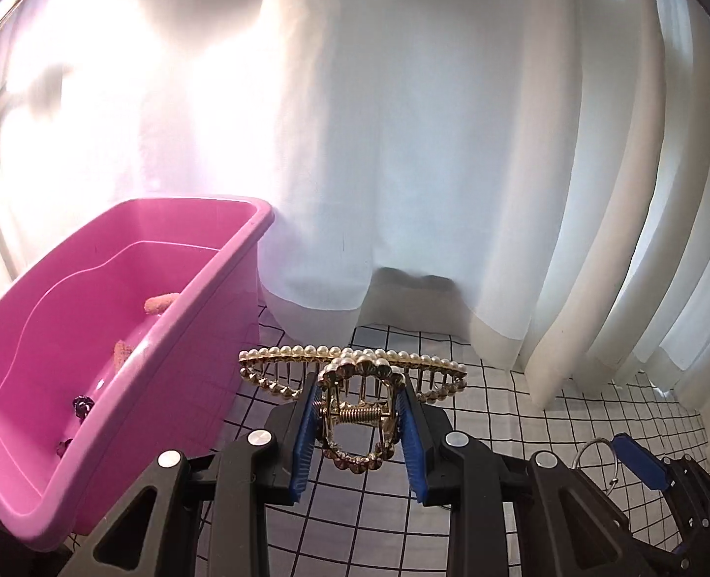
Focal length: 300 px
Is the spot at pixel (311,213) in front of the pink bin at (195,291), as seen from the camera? no
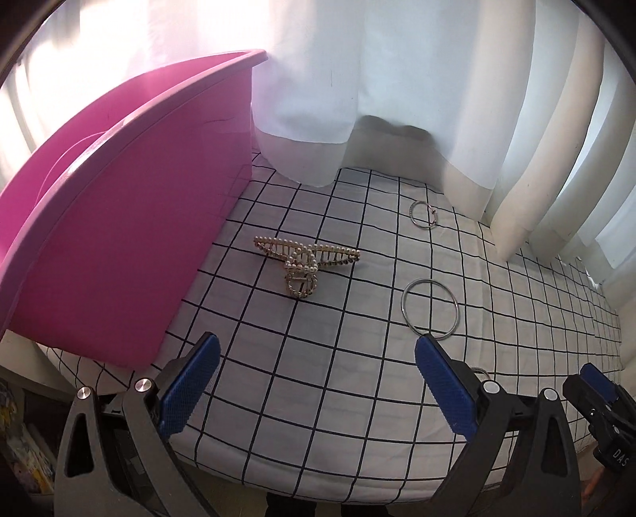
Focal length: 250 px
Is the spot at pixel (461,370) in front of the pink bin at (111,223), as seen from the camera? yes
